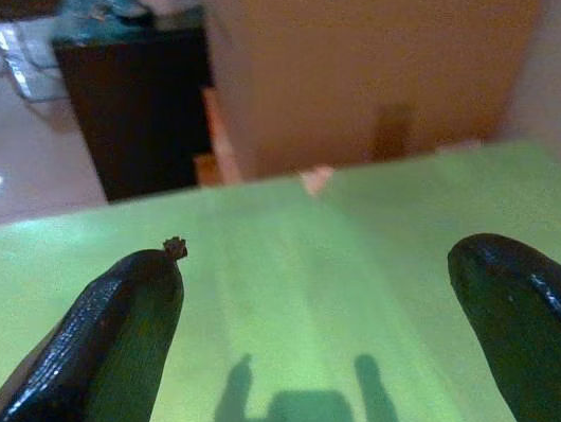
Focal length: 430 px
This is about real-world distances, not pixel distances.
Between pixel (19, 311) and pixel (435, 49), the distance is 17.4 in.
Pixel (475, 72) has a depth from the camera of 18.0 in.
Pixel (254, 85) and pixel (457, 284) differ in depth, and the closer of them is pixel (457, 284).
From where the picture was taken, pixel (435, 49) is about 16.9 in away.
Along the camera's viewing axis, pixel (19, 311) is 12.9 in out.
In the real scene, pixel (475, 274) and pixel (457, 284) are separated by 0.4 in, point to point.
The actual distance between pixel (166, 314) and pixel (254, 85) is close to 14.0 in.
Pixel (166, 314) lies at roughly 3.6 in from the camera.
